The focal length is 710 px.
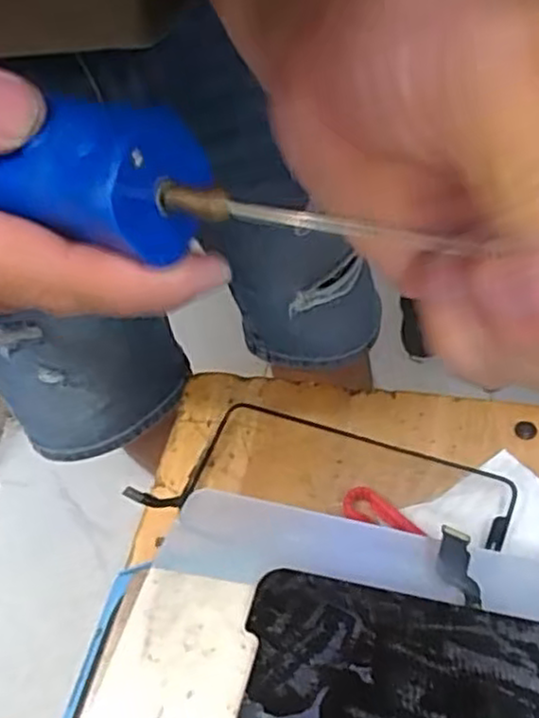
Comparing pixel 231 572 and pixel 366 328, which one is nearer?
pixel 231 572

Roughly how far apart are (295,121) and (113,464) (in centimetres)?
110.7

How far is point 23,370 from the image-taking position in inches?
25.92

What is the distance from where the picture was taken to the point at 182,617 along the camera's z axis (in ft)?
0.615

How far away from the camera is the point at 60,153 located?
19.5 cm

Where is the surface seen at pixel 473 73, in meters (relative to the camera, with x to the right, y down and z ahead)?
(0.043, -0.058, 0.154)

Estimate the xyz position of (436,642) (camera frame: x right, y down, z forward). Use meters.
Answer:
(0.042, 0.072, 0.169)

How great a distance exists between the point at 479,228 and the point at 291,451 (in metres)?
0.217

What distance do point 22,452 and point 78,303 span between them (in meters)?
1.168

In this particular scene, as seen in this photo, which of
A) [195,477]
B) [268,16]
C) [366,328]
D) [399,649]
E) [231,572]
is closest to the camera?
[399,649]

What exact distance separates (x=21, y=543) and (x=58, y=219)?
1.081 m

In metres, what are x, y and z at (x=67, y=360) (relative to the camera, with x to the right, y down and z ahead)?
(-0.172, 0.006, 0.647)

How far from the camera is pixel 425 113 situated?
0.522 ft

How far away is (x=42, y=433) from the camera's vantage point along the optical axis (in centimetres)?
73.3

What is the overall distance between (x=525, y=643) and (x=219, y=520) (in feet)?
0.303

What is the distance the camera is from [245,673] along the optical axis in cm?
17.5

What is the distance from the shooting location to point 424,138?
0.531ft

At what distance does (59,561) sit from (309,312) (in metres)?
0.688

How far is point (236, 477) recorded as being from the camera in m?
0.367

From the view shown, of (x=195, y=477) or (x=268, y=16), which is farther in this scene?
(x=195, y=477)

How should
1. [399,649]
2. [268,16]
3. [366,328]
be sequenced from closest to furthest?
[399,649]
[268,16]
[366,328]

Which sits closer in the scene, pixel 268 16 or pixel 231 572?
pixel 231 572

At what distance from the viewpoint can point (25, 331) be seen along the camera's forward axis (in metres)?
0.618
